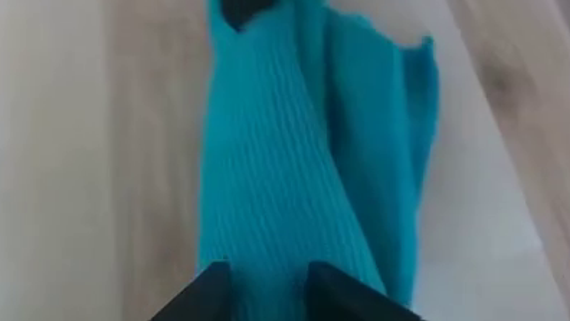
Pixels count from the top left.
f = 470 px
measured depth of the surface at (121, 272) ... 5 in
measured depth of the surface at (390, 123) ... 6 in
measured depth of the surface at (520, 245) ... 6 in
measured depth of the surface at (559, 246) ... 6 in
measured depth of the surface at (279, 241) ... 4 in
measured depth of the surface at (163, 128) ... 6 in
